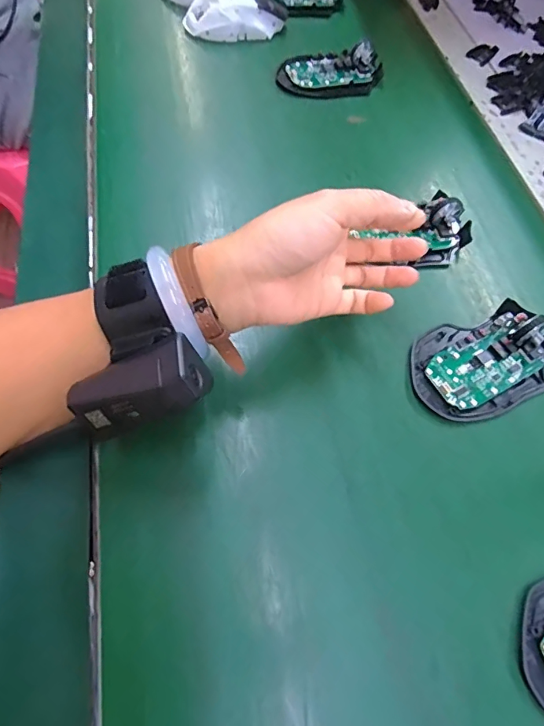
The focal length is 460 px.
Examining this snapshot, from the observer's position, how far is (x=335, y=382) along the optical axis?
1.063 feet

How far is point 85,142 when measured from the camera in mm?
414

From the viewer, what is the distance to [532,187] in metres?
0.444

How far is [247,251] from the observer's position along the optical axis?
237mm

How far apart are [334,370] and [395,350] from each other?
0.049 m

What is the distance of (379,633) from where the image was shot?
266 millimetres

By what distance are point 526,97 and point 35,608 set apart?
2.102 feet

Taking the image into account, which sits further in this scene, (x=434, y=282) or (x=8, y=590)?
(x=434, y=282)

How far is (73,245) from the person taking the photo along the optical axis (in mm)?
368

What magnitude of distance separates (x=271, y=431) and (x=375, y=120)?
1.160ft

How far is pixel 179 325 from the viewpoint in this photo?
24.6 centimetres

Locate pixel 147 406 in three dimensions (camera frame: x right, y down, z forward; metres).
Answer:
(-0.061, 0.021, 0.222)

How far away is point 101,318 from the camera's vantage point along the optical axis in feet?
0.791

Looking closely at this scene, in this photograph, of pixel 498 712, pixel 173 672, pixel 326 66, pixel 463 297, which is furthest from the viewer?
pixel 326 66

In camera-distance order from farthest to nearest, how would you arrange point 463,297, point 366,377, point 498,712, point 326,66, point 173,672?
1. point 326,66
2. point 463,297
3. point 366,377
4. point 173,672
5. point 498,712

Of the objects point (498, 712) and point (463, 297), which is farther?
point (463, 297)

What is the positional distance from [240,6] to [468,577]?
58.8 cm

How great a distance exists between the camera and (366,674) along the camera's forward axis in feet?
0.850

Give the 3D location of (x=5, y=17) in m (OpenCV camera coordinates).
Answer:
(-0.407, -0.528, 0.699)

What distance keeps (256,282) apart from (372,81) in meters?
0.380

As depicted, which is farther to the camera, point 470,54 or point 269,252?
point 470,54

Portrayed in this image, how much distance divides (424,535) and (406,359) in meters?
0.119

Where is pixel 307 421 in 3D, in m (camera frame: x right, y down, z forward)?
(0.024, 0.040, 0.315)
